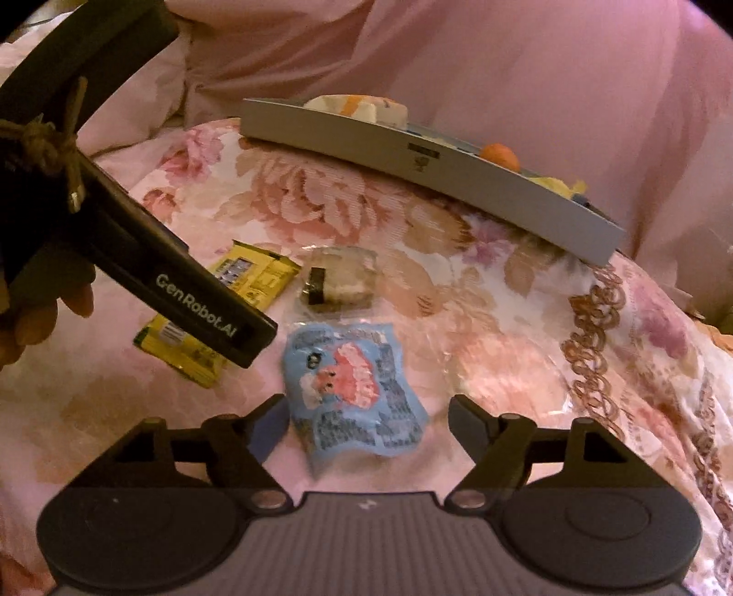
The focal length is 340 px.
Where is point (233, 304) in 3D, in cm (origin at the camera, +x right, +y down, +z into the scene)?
(-4.9, -0.5, 11.7)

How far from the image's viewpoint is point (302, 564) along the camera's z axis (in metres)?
0.04

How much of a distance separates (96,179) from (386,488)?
16.3 centimetres

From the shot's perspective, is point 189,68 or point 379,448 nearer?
point 379,448

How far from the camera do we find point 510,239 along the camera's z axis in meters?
0.25

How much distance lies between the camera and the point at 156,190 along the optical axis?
25.7 centimetres

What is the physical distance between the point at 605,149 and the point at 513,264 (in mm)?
392

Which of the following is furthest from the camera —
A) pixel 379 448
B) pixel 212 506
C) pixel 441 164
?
pixel 441 164

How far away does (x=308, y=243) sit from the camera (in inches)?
10.21

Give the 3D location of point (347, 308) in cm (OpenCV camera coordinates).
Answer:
(-1.3, -0.6, 20.5)

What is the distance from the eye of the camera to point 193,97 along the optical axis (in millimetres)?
356

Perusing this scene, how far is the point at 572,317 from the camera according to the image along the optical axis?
254mm

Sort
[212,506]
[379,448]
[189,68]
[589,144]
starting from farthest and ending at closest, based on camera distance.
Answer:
[589,144]
[189,68]
[379,448]
[212,506]

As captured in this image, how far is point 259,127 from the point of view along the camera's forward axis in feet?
0.87

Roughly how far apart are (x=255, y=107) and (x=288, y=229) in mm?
126

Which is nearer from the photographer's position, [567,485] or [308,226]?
[567,485]

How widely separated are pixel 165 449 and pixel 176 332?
0.12m

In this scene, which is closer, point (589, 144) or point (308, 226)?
point (308, 226)

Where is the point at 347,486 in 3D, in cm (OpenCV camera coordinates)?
(-0.9, 7.3, 13.5)

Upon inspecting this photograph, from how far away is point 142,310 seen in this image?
0.578ft

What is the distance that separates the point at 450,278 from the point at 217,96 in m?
0.42

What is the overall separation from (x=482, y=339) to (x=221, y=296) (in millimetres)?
148

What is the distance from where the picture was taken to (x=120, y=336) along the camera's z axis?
0.518 ft
